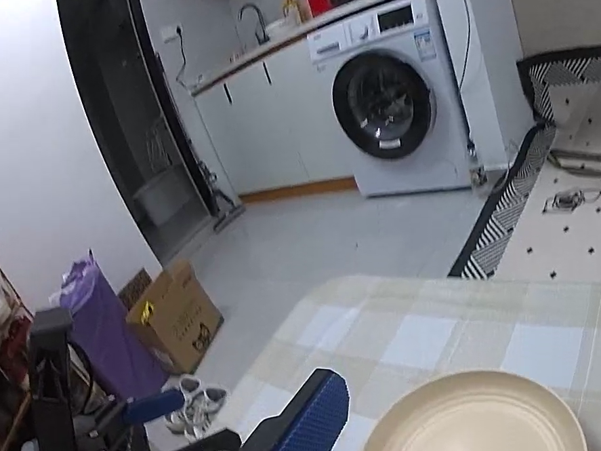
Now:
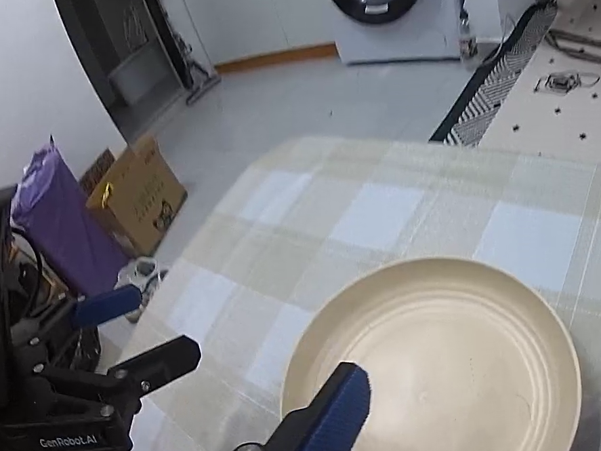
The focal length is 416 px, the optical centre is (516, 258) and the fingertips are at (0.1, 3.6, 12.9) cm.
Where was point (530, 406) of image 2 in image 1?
out of view
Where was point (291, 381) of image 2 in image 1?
out of view
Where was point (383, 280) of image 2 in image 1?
[430, 391]
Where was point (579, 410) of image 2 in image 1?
out of view
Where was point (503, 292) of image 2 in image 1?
[525, 392]
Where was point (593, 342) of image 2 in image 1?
[597, 422]
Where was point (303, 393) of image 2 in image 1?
out of view
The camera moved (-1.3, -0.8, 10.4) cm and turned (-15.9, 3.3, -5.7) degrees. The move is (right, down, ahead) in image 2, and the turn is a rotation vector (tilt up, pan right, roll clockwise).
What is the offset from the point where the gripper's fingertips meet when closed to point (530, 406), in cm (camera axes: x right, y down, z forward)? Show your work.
In image 1: out of view, so can't triangulate
Depth by eye ≈ 27.9 cm
Right of the camera ≈ 1.0 cm
Down from the camera ≈ 10.4 cm
Offset = (right, down, depth) − fingertips = (1.0, 10.4, 27.9) − (0.1, 3.6, 12.9) = (0.9, 6.8, 15.0) cm
Between the fingers? no
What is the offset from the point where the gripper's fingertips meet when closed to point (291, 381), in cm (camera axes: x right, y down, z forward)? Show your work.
In image 1: out of view, so can't triangulate
Depth by eye ≈ 28.1 cm
Right of the camera ≈ -17.6 cm
Down from the camera ≈ 9.6 cm
Offset = (right, down, depth) − fingertips = (-17.6, 9.6, 28.1) − (0.1, 3.6, 12.9) = (-17.7, 6.0, 15.2) cm
Between the fingers? no
